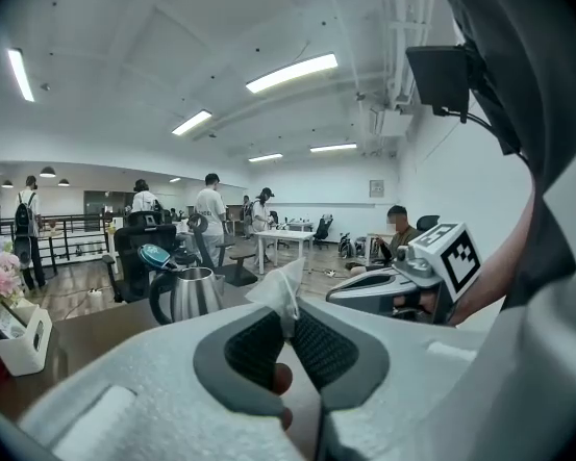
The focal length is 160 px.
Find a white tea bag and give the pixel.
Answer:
(275, 288)

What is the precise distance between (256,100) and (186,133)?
2.521 meters

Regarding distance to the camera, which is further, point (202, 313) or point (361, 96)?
point (361, 96)

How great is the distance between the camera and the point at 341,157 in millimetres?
4888

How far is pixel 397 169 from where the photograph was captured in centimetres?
436.3

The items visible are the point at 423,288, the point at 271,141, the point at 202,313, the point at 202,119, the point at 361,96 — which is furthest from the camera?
the point at 271,141

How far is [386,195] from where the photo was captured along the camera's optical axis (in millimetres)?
4578

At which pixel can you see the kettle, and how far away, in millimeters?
(195, 292), 346 millimeters

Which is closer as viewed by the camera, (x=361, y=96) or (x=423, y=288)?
(x=423, y=288)

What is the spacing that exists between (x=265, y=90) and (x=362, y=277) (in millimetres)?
3667

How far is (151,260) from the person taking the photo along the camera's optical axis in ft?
1.012

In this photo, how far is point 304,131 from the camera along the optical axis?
4050mm

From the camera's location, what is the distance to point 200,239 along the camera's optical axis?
127.0 cm

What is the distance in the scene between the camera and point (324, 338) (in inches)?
2.90

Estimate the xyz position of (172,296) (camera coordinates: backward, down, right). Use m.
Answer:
(-0.352, 0.181, -0.310)

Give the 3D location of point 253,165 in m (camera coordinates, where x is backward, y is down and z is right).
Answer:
(-5.858, -2.564, -1.369)

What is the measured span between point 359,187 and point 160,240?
5.295m

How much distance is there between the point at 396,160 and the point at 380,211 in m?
1.828

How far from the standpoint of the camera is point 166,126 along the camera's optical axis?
123.49 inches
